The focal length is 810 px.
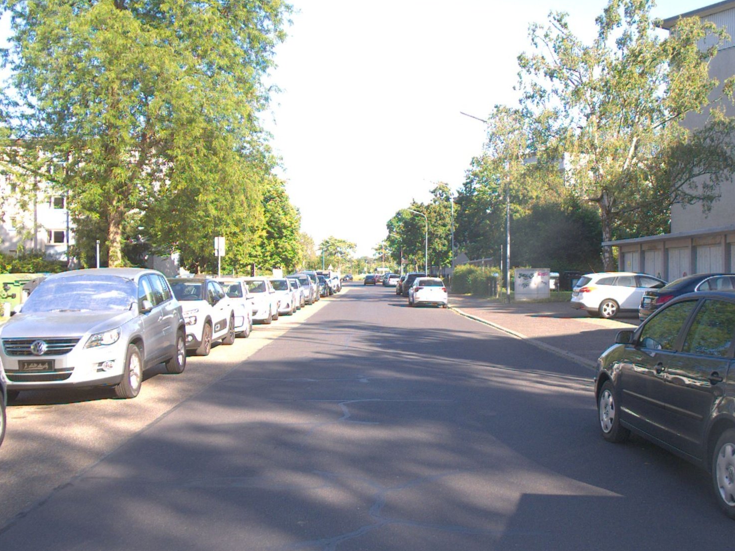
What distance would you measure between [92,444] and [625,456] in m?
4.81

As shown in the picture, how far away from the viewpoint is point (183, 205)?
1546 inches

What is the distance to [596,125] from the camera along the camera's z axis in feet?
137

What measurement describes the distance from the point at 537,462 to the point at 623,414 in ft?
4.25

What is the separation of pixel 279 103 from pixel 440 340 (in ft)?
78.6

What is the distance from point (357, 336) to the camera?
20204mm

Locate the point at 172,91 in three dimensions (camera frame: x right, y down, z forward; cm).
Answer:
(-791, -711, 3309)

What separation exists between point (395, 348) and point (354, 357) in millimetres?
1908

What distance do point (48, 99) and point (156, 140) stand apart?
487cm

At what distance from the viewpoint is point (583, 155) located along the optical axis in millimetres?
37537

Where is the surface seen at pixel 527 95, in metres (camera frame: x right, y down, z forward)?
(8.53, -9.12, 42.67)

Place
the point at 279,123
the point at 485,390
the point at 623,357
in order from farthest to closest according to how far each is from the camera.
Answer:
the point at 279,123 → the point at 485,390 → the point at 623,357

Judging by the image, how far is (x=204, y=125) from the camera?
34729 millimetres

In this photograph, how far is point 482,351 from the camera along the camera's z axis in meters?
16.2

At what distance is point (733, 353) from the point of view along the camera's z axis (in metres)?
5.48

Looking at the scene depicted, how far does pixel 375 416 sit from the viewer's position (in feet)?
28.3

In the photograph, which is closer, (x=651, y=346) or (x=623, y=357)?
(x=651, y=346)

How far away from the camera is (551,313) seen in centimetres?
3016

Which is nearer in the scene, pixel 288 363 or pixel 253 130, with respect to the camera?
pixel 288 363

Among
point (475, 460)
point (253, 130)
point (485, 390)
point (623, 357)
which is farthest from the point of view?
point (253, 130)

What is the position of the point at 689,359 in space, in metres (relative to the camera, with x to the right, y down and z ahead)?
(2.39, 0.59, 5.92)

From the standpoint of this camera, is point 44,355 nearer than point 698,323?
No

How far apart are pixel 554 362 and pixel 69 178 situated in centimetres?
2992
